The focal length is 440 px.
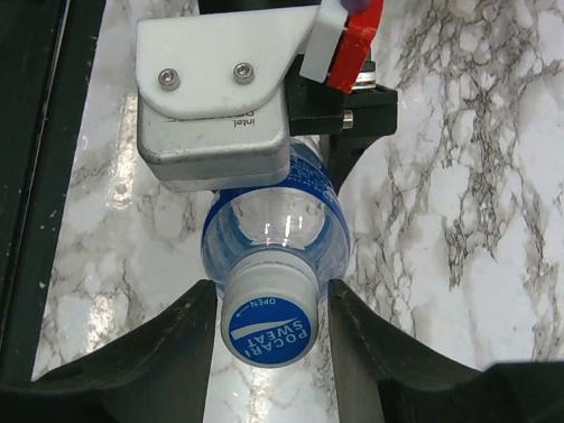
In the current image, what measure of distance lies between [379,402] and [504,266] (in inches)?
17.40

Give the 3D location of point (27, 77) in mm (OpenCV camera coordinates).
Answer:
(-231, -121, 405)

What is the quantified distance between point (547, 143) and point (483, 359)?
0.237m

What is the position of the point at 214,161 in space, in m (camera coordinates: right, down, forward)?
(-0.018, -0.014, 0.121)

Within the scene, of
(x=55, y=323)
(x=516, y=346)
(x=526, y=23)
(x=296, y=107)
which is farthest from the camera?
(x=526, y=23)

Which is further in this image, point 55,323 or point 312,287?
point 55,323

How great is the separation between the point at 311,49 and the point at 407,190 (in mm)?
352

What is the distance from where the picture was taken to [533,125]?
1.515 feet

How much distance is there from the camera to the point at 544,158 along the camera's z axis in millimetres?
460

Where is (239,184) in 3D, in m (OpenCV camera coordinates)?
(-0.013, -0.008, 0.136)

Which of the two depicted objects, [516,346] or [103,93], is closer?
[103,93]

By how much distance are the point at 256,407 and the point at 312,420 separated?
0.181 ft

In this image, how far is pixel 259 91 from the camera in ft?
0.387

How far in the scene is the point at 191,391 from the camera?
104 mm

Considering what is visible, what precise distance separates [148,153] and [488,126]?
425 millimetres

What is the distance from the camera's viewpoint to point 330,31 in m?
0.102

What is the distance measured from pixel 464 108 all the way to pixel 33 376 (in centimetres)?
48.5

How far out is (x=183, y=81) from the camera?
119 millimetres

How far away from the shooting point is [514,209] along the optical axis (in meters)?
0.451

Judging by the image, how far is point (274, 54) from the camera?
0.120 meters

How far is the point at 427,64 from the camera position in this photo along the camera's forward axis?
1.484 ft

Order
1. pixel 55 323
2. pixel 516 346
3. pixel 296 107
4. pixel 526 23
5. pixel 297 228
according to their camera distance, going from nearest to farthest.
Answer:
1. pixel 296 107
2. pixel 297 228
3. pixel 55 323
4. pixel 516 346
5. pixel 526 23

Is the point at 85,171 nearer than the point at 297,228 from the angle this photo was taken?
No
